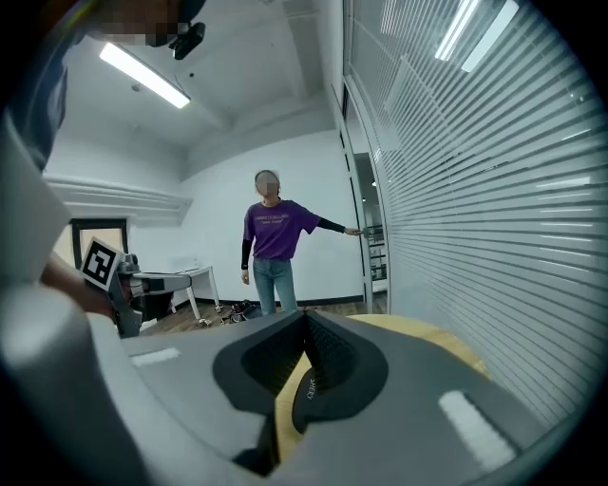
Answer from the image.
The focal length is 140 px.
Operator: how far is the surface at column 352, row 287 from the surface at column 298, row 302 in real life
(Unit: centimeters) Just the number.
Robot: 82
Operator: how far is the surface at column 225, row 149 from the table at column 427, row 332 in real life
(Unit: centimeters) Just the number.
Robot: 304
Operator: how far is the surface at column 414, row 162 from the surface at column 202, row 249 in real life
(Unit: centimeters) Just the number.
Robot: 292
